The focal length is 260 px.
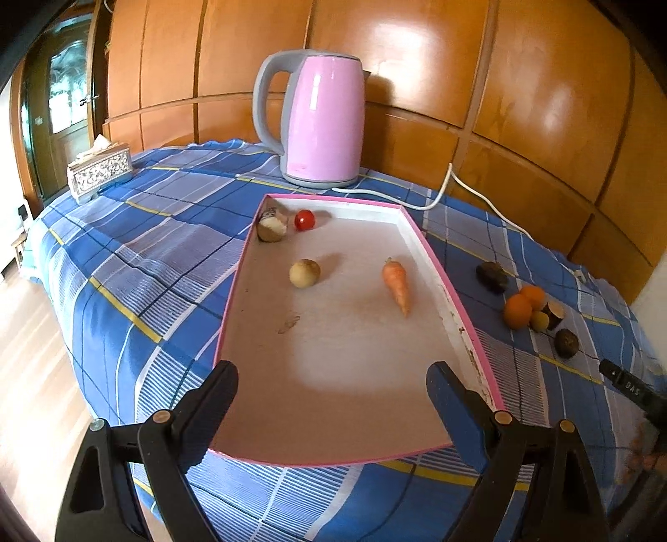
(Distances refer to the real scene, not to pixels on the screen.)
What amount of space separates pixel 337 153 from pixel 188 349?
1.156 ft

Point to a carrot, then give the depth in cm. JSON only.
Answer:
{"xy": [396, 284], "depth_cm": 23.0}

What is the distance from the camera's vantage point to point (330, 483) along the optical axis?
0.125 m

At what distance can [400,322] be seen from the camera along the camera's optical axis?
21.3 centimetres

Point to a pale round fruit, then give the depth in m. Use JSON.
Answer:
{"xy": [305, 273], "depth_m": 0.215}

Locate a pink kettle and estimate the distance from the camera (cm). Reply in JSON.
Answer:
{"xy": [318, 121], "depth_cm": 32.9}

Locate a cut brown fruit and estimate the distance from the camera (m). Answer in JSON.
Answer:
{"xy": [272, 225], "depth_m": 0.259}

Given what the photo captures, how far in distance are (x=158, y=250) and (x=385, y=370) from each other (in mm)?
271

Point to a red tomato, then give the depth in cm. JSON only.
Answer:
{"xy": [305, 219], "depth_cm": 28.8}

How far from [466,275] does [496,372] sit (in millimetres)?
140

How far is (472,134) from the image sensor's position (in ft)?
1.308

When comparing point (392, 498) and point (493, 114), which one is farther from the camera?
point (493, 114)

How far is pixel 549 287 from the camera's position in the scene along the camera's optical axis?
31.9 cm

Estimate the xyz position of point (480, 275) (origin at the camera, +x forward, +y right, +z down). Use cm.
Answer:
(28.7, 19.1, -1.9)

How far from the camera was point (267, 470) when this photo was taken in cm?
12.9

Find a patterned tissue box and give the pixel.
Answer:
[99,171]

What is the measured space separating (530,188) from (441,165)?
0.702 feet

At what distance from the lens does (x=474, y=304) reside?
25.4 centimetres

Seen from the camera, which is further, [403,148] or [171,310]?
[403,148]

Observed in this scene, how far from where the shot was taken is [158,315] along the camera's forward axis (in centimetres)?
18.5

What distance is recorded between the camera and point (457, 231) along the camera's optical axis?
1.231ft

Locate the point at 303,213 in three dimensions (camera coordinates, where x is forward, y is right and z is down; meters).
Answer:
(0.289, -0.032, -0.090)

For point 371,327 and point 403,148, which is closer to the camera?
point 371,327
